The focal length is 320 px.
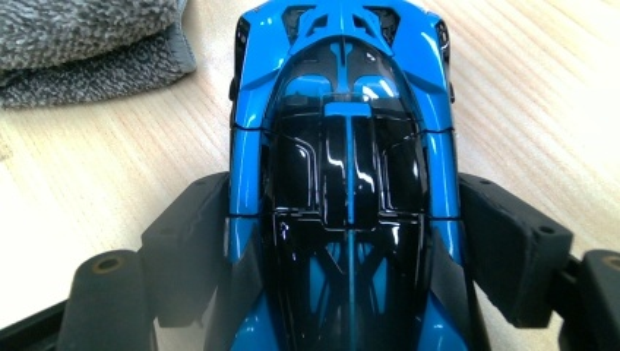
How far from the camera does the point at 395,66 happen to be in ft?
0.28

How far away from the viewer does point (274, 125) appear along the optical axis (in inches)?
3.17

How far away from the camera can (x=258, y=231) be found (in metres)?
0.07

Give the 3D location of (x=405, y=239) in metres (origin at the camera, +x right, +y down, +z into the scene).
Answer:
(0.022, 0.015, 0.074)

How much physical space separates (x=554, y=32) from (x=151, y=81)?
164 mm

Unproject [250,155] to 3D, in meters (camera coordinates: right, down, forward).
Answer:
(-0.015, -0.005, 0.080)

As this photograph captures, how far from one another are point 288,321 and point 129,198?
7.6cm

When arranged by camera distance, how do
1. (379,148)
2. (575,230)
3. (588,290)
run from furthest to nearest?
(575,230) → (379,148) → (588,290)

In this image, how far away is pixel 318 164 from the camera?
0.07 metres

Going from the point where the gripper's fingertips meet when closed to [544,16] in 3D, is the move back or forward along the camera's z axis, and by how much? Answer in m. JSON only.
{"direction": "forward", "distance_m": 0.018}

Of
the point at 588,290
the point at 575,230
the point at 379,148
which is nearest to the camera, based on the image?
the point at 588,290

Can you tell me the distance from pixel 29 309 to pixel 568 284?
14.8cm

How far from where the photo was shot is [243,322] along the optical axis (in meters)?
0.07

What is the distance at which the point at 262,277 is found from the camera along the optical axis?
2.82 inches

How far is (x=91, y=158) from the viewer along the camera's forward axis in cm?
11.7

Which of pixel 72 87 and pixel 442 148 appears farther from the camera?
pixel 72 87

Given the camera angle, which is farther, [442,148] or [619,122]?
[619,122]

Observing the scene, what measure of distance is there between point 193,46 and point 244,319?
0.11m

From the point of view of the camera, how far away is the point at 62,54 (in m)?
0.12

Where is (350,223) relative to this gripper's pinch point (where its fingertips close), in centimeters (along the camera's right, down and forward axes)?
(0.0, 0.4, -3.9)

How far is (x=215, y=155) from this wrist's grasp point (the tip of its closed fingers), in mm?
45

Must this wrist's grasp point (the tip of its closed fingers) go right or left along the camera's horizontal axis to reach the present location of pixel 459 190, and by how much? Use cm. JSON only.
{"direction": "right", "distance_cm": 3.0}

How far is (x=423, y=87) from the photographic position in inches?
3.29

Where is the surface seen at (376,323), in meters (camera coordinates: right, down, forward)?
(0.015, 0.033, 0.070)

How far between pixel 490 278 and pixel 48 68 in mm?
168

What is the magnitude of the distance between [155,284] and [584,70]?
163 mm

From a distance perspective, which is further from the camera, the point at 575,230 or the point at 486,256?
the point at 575,230
